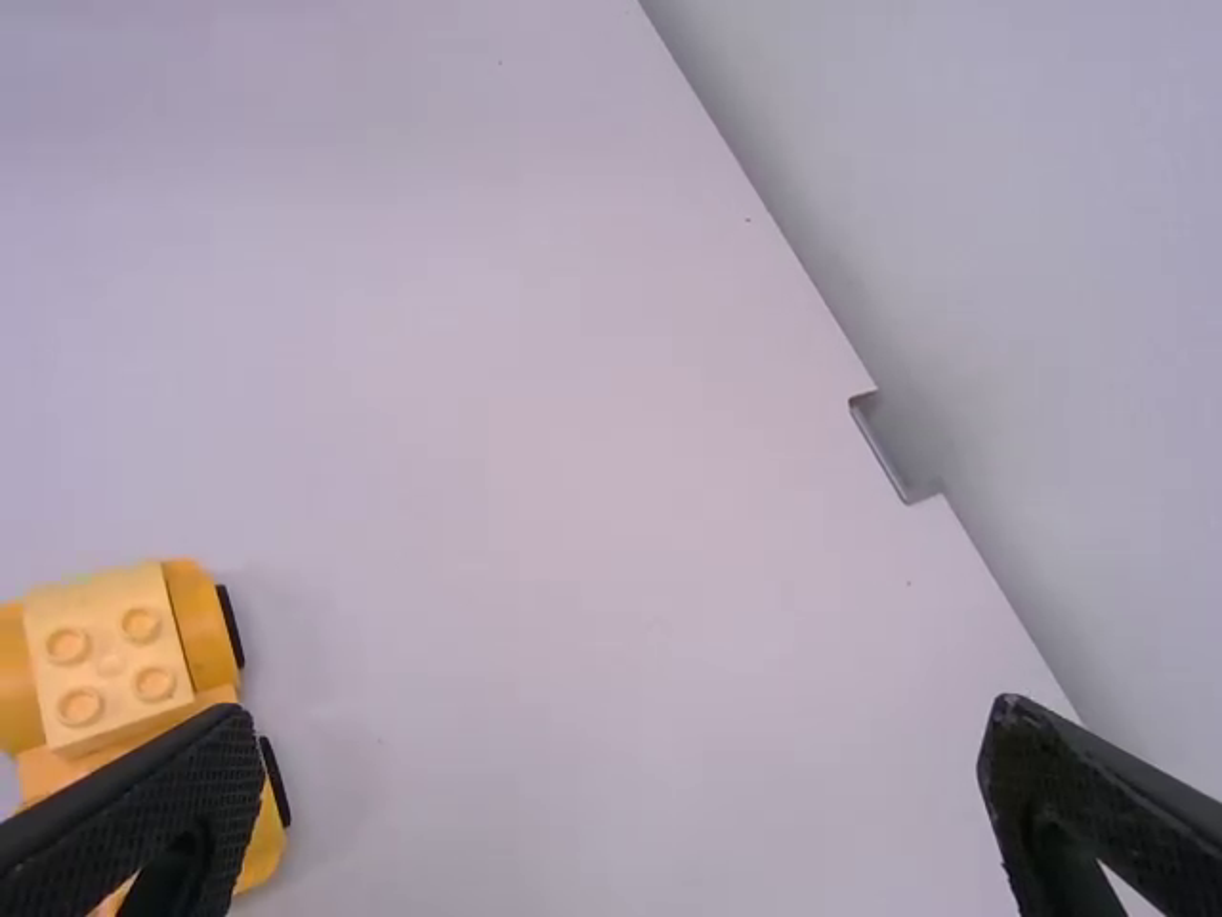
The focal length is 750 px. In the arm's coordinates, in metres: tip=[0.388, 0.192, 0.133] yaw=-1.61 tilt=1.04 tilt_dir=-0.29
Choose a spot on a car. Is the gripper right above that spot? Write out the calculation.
Car: pixel (125, 660)
Going straight down, the gripper lands at: (405, 839)
Offset right in the picture ≈ -0.083 m
Offset up in the picture ≈ 0.037 m
Picture right, in the arm's axes = (cos(yaw), sin(yaw)) = (cos(-1.61), sin(-1.61)) = (-0.039, -0.999)
Picture up, in the arm's axes = (-sin(yaw), cos(yaw)) = (0.999, -0.039)
Move = offset right * picture right + offset up * picture up = -0.083 * (-0.039, -0.999) + 0.037 * (0.999, -0.039) = (0.040, 0.081) m
Target = tip + move = (0.388, 0.192) + (0.040, 0.081) = (0.428, 0.273) m
Distance to move = sqrt(0.040^2 + 0.081^2) = 0.090 m
Lined up (within 0.02 m)? 0.090 >= 0.02, so no
